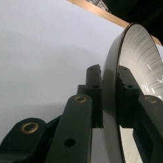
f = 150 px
camera distance: the plate seen at (142, 58) less than the surface at (128, 16)? Answer yes or no. -> yes
camera distance: the surface at (2, 24) less than the surface at (14, 114)? Answer yes or no. -> no
camera distance: the surface at (3, 66) less than the surface at (154, 16)? Answer yes or no. -> yes
camera distance: the surface at (22, 20) less than the surface at (139, 78)? Answer yes or no. -> no
